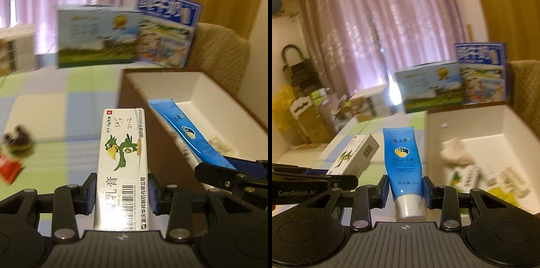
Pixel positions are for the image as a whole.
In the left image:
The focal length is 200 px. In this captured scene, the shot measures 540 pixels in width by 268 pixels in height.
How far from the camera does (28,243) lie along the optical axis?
5.0 cm

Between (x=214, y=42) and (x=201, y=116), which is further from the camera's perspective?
(x=214, y=42)

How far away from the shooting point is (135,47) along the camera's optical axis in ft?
2.143

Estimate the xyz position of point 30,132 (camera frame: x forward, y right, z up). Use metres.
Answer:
(0.385, -0.225, 0.002)

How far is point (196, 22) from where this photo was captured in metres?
0.577

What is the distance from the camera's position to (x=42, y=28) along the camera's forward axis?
1.238 m

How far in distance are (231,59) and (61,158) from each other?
91.1cm

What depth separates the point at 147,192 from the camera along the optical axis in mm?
135

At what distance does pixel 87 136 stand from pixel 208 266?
1.273 feet

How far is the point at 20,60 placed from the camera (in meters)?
0.509

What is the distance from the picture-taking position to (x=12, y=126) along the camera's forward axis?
38.6cm

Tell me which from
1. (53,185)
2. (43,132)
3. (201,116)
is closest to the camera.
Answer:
(53,185)

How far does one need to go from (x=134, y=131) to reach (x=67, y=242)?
0.115 m

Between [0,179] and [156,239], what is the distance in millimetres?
344

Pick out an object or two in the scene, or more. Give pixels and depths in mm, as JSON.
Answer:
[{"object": "ointment carton", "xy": [121, 151], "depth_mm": 151}]

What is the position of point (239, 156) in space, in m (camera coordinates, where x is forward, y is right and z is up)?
(0.439, 0.262, -0.055)

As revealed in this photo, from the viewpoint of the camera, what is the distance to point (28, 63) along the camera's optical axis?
0.532m

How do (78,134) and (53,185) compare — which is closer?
(53,185)
